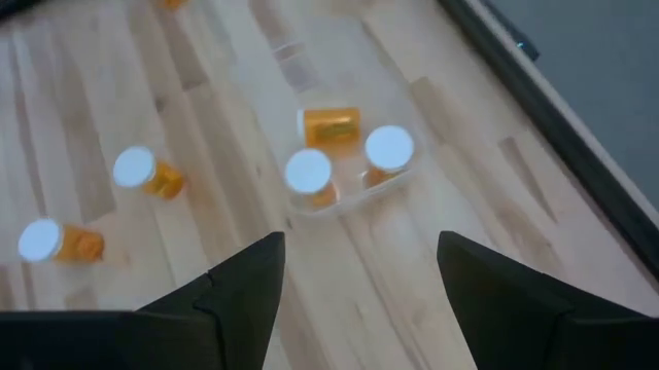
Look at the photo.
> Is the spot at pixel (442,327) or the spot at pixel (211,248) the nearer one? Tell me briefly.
The spot at pixel (442,327) is closer.
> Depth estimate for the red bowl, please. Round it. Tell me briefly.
The camera can't see the red bowl from here.
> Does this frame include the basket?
Yes.
